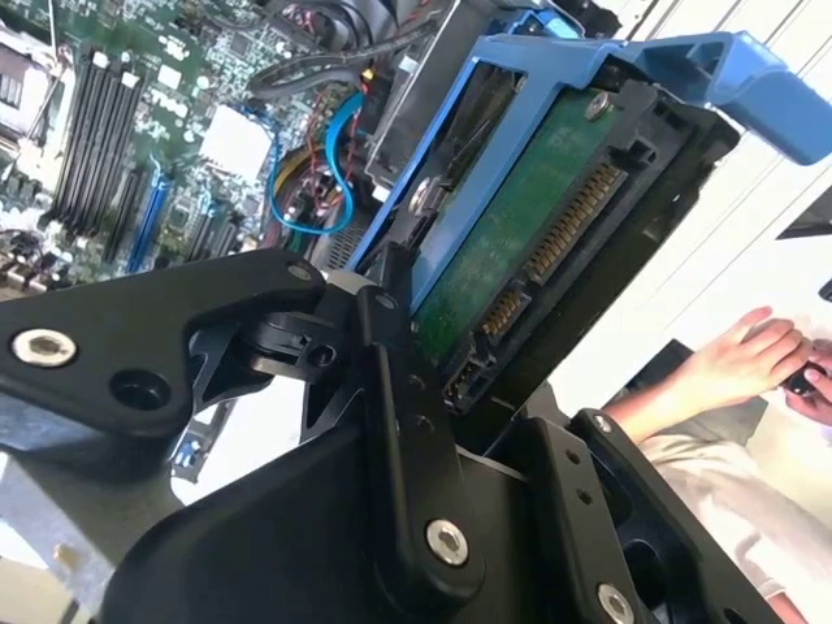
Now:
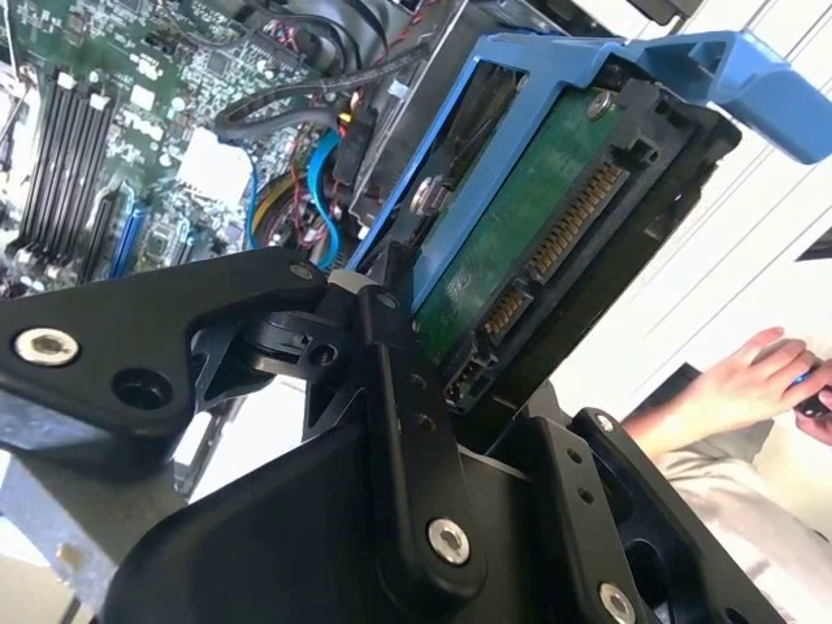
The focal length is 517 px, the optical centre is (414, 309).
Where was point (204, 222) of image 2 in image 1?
[224, 196]
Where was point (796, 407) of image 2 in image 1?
[784, 384]
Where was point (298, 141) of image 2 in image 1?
[312, 118]
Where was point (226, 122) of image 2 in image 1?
[260, 83]
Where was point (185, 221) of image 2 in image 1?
[206, 194]
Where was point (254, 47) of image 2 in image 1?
[273, 29]
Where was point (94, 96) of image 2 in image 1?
[126, 75]
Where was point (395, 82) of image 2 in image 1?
[406, 58]
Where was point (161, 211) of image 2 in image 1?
[184, 185]
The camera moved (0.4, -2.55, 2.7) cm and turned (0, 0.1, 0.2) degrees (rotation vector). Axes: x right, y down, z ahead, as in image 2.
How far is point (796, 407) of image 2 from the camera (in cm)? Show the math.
Match in image 1: (784, 384)
Lens distortion: small
Without the rotation = (784, 384) rotated by (0, -0.1, -0.2) degrees = (783, 383)
Shift in y = 383 - 407 = -24 px
Pixels from centre = 383 - 309 = 74 px
Depth = (focal length * move down - pixels from centre * move ahead) / shift = (517 * (-2.55) - 74 * 2.7) / (-24) = (-1318.35 - 199.8) / (-24) = -1518.15 / (-24) = 63.3 cm
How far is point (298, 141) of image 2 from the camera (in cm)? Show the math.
Match in image 1: (312, 118)
Lens distortion: small
Without the rotation = (312, 118) rotated by (0, -0.1, -0.2) degrees = (310, 118)
Shift in y = 118 - 141 = -23 px
Pixels from centre = 118 - 309 = -191 px
Depth = (focal length * move down - pixels from centre * move ahead) / shift = (517 * (-2.55) - (-191) * 2.7) / (-23) = (-1318.35 - (-515.7)) / (-23) = -802.65 / (-23) = 34.9 cm
